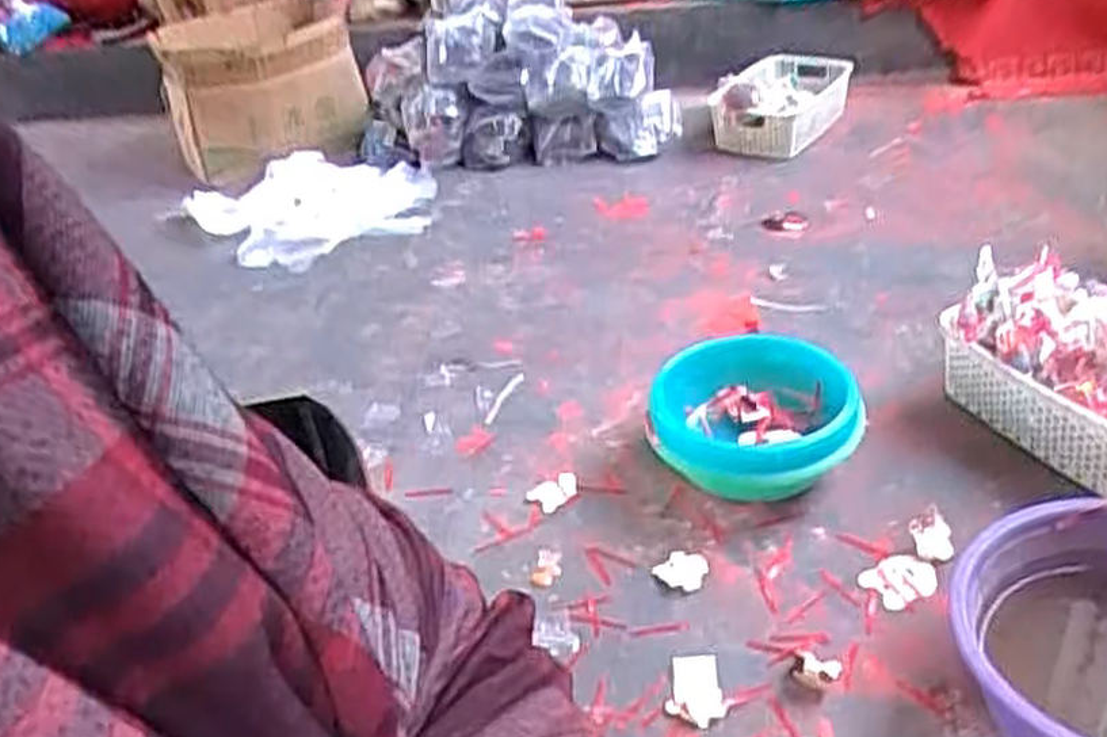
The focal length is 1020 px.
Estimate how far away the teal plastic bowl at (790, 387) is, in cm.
114.8
